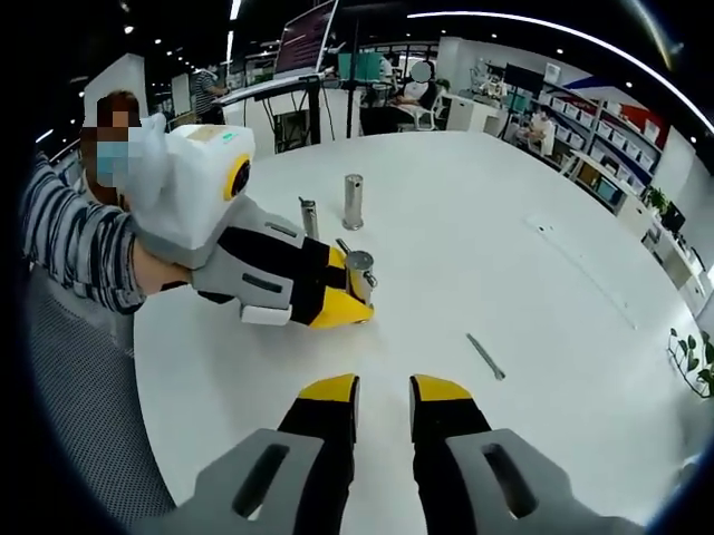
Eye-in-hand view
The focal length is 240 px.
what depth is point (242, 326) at About 0.19m.
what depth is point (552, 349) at About 0.18m.
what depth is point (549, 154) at About 2.65m.
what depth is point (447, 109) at About 2.65m.
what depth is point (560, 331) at About 0.20m.
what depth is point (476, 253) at About 0.27m.
